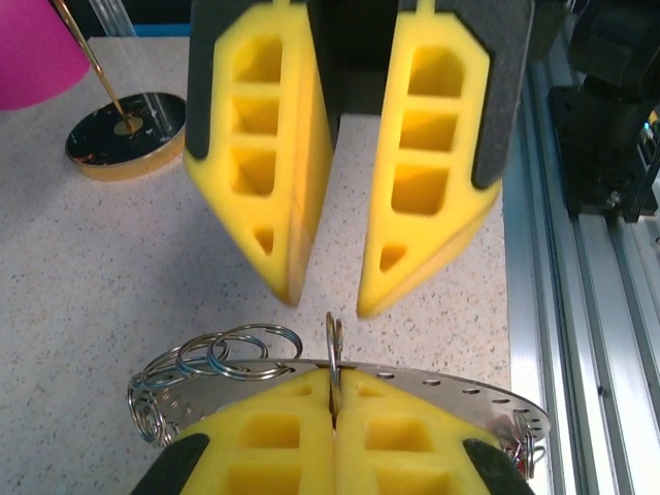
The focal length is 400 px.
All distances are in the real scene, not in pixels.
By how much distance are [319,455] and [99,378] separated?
311 mm

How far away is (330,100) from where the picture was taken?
0.385 feet

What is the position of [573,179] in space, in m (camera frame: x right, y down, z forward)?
(0.227, -0.062, 0.370)

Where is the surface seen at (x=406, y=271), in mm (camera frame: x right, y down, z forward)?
(16, 5, 82)

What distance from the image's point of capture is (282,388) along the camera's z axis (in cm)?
8.2

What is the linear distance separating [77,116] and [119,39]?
0.242 m

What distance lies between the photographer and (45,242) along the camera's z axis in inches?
16.03

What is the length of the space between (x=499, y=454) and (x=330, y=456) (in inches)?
1.02

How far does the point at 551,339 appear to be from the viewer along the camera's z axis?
0.292m

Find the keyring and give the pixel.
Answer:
[336,373]

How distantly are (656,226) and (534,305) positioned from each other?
0.137 meters

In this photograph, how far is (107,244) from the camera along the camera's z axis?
39.6 cm

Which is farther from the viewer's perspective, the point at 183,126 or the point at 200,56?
the point at 183,126

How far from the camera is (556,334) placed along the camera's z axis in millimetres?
295

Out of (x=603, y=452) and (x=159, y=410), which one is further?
(x=603, y=452)

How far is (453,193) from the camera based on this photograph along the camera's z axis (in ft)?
0.260

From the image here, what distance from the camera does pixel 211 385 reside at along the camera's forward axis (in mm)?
122

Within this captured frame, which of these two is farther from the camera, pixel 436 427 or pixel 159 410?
pixel 159 410
